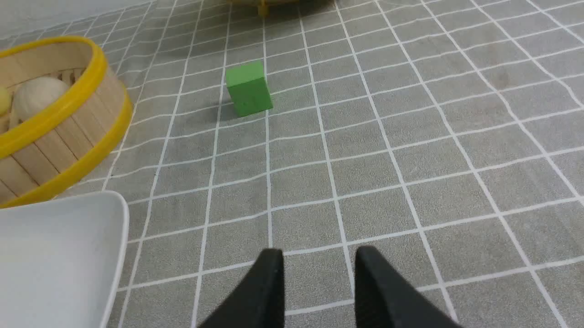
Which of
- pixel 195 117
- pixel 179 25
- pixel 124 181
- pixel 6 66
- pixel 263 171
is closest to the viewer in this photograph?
pixel 263 171

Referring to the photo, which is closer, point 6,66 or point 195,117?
point 195,117

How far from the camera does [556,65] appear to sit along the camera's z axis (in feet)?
1.170

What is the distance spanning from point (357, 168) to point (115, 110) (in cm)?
25.6

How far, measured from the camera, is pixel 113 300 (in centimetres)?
27.3

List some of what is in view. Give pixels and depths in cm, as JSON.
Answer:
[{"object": "beige bun", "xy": [39, 96], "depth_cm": 39.7}, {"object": "plate", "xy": [54, 255], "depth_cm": 30.3}]

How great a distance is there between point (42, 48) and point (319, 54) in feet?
1.069

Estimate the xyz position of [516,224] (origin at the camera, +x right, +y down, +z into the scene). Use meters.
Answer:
(0.130, 0.032, 0.251)

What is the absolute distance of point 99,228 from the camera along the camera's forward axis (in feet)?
1.015

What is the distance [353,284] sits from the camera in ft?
0.803

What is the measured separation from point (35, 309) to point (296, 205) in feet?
0.604

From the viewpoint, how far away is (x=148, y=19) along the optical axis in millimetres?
670

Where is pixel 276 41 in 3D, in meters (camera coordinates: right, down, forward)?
(-0.030, -0.161, 0.511)

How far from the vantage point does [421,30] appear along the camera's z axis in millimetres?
454

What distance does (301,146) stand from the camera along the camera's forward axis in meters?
0.351

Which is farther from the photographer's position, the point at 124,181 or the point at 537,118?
the point at 124,181

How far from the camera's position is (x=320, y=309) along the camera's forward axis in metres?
0.238

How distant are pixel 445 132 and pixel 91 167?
316 mm
